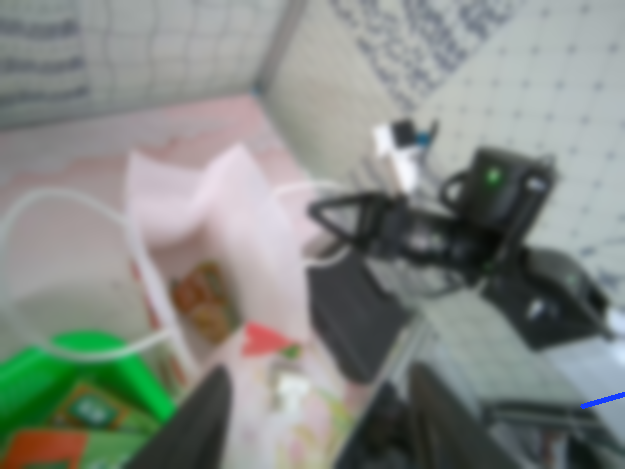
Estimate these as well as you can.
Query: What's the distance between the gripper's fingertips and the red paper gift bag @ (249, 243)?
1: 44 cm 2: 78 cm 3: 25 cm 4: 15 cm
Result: 3: 25 cm
